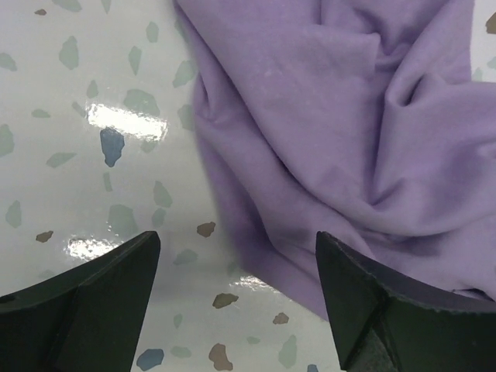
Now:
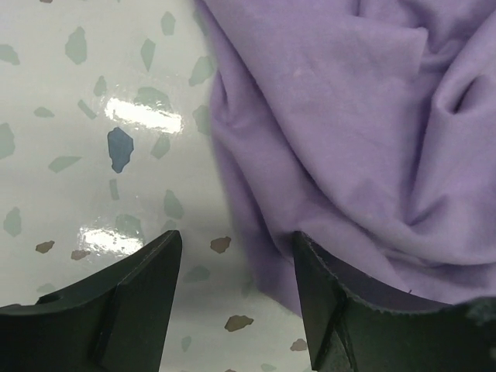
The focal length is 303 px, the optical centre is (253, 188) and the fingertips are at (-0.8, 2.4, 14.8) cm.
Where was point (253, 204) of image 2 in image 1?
[234, 192]
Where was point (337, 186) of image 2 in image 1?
[308, 172]
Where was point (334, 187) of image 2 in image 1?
[305, 173]
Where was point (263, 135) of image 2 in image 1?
[241, 128]
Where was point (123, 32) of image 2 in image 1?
[112, 41]
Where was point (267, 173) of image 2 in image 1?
[246, 162]
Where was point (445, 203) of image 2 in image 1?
[402, 185]
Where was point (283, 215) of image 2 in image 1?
[261, 200]
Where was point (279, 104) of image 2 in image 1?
[253, 100]
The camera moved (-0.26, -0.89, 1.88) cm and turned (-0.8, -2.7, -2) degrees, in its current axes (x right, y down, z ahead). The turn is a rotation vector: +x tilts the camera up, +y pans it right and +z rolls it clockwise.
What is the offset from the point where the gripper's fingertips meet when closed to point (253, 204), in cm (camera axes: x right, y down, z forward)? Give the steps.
Match in image 1: (234, 192)
Lens distortion: small
Without the rotation = (234, 192) rotated by (0.8, 2.7, 2) degrees = (248, 187)
Parallax in y = 187 - 204 = -17 px
Pixels from centre = 187 - 188 = -1 px
Depth = (focal length * move down - pixels from centre * move ahead) / parallax = (303 * (-0.89) - (-1) * 1.88) / (-17) = (-269.67 - (-1.88)) / (-17) = -267.79 / (-17) = 15.8 cm
Right of the camera = (x - centre x) * depth / focal length = (253 - 253) * 15.8 / 303 = 0.0 cm
Down from the camera = (y - centre y) * depth / focal length = (204 - 188) * 15.8 / 303 = 0.8 cm
Offset = (right, down, depth) - fingertips = (0.0, 0.8, 15.8) - (-0.8, 2.4, 14.8) = (0.8, -1.6, 1.0) cm
Is that point where the fingertips would close? no
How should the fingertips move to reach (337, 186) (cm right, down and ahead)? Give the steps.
Match in image 1: (308, 172)
Lens distortion: small
Without the rotation = (308, 172) rotated by (0.8, 2.7, 2) degrees = (324, 170)
Parallax in y = 170 - 186 = -16 px
Pixels from centre = 170 - 188 = -18 px
Depth = (focal length * move down - pixels from centre * move ahead) / parallax = (303 * (-0.89) - (-18) * 1.88) / (-16) = (-269.67 - (-33.84)) / (-16) = -235.83 / (-16) = 14.7 cm
Right of the camera = (x - centre x) * depth / focal length = (337 - 253) * 14.7 / 303 = 4.1 cm
Down from the camera = (y - centre y) * depth / focal length = (186 - 188) * 14.7 / 303 = -0.1 cm
Offset = (right, down, depth) - fingertips = (4.1, -0.1, 14.7) - (-0.8, 2.4, 14.8) = (4.9, -2.5, -0.1) cm
Is that point where the fingertips would close? no
